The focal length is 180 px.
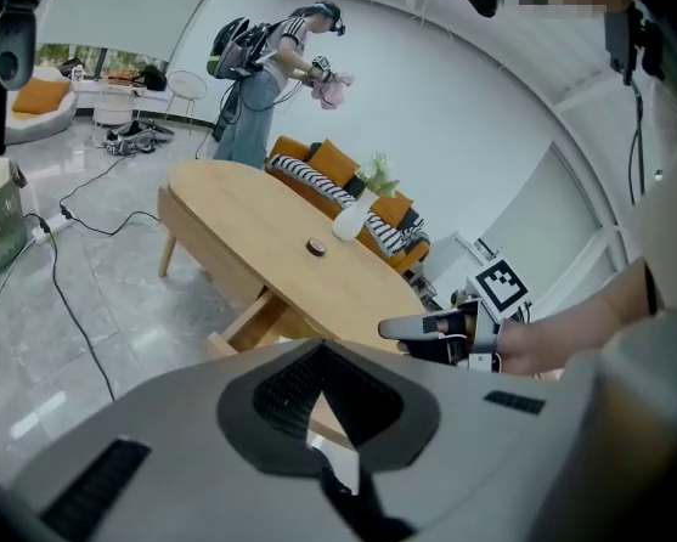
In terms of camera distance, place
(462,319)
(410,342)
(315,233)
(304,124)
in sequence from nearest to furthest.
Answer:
(462,319) < (410,342) < (315,233) < (304,124)

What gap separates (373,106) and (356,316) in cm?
229.3

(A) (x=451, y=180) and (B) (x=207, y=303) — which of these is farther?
(A) (x=451, y=180)

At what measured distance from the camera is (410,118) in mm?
1557

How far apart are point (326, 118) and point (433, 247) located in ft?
6.614

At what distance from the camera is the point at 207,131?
1844 millimetres

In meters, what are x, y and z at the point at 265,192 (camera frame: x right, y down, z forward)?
(-0.255, -0.275, 0.577)

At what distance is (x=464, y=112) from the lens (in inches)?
53.45

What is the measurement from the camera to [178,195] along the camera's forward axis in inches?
12.20

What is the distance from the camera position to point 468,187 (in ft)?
5.561

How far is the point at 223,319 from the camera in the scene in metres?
0.631

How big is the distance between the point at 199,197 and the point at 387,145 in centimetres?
205.7

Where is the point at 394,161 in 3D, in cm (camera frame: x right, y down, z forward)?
(64.5, -120.7, 180.3)

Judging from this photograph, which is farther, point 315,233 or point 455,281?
point 455,281

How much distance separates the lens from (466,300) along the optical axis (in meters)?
0.196

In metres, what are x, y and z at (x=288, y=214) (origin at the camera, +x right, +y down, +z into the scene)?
(-0.162, -0.185, 0.565)

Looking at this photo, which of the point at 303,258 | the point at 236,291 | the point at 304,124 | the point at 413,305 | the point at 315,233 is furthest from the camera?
the point at 304,124

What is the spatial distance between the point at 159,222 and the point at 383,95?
2.392 metres

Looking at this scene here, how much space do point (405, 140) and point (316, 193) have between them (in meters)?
1.206

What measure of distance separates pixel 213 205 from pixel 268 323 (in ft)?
1.024

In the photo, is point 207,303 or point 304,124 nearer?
point 207,303

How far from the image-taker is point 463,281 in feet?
5.320

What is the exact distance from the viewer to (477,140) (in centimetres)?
145.4
